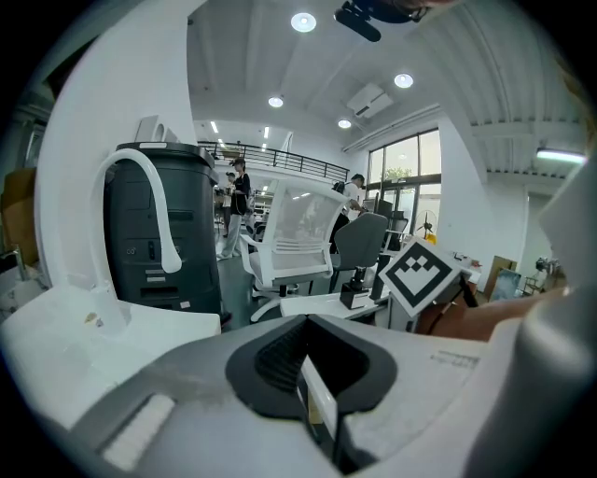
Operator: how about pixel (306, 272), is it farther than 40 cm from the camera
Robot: yes
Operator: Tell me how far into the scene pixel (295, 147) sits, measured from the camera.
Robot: 512.6 cm
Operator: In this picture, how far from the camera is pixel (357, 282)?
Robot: 41.4 cm
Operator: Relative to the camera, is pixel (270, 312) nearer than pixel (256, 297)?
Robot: yes
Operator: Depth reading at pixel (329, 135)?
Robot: 504.9 cm
